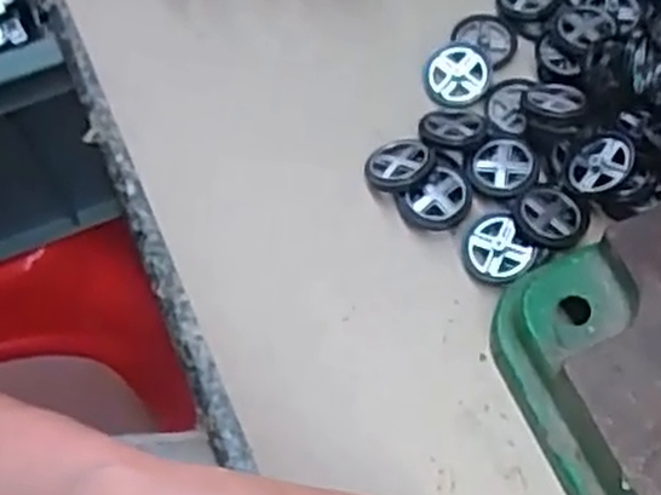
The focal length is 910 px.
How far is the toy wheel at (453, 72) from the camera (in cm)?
37.5
